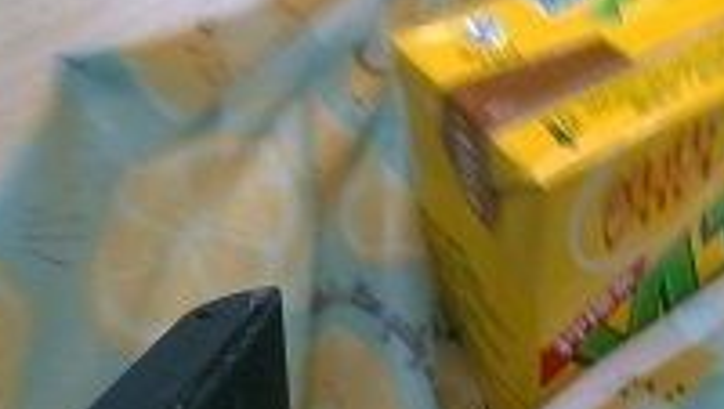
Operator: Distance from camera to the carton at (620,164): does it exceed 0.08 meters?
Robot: Yes
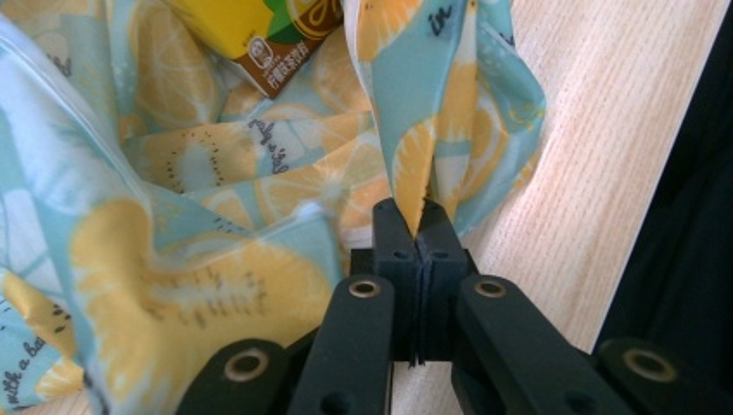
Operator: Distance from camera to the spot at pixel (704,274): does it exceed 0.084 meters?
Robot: Yes
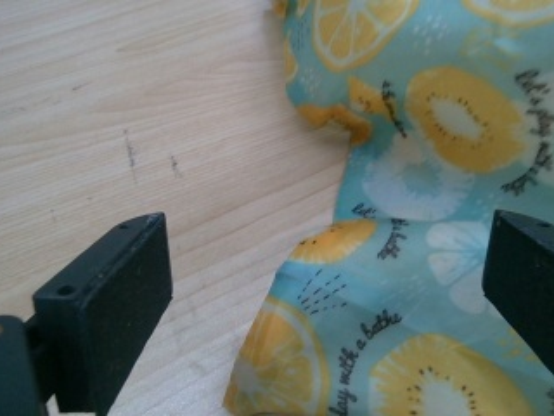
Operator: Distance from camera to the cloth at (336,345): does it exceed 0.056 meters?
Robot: Yes
